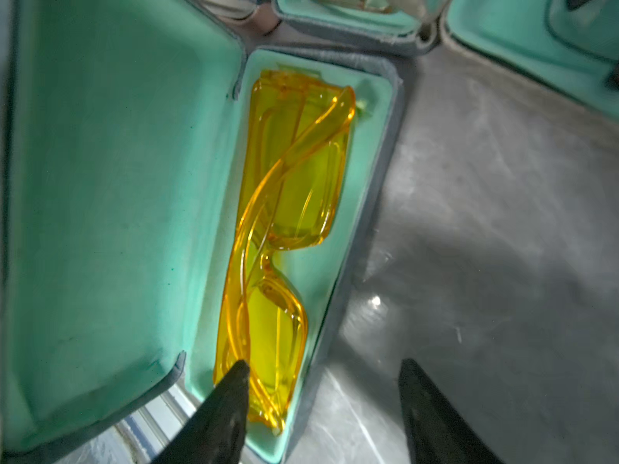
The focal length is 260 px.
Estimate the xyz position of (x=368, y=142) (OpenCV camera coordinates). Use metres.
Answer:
(0.022, -0.031, 0.096)

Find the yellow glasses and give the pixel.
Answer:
[295,181]

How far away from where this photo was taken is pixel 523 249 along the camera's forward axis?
0.081 m

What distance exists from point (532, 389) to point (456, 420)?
3.7 centimetres

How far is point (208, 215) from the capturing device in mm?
125

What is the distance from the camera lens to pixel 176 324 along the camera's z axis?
0.452 ft

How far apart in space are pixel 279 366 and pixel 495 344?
8.2 centimetres

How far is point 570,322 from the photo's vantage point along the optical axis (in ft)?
0.252

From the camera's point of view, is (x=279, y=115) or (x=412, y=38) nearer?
(x=412, y=38)

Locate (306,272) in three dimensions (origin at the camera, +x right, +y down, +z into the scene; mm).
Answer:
(-1, 16, 114)

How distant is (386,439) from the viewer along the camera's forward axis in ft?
0.350

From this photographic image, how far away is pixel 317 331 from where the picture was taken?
11.1 centimetres

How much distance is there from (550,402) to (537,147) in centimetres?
7.3

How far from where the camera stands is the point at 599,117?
0.071 m

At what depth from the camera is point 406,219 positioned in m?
0.097

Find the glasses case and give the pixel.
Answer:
(365, 176)
